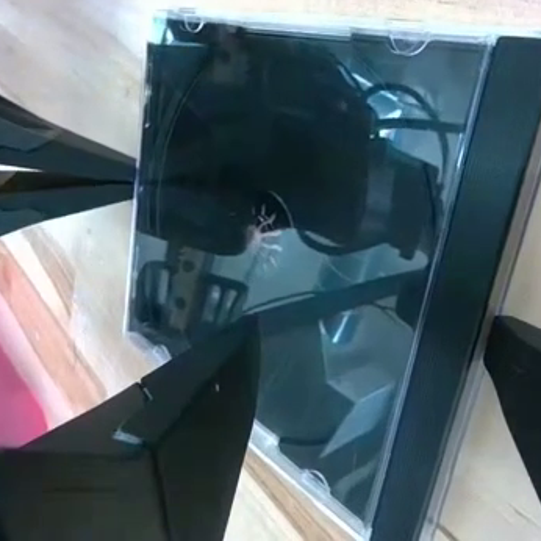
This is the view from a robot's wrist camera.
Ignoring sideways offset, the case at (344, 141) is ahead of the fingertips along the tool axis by 2.9 centimetres.
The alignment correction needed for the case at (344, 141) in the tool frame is 0.9 centimetres to the left and 3.8 centimetres up.
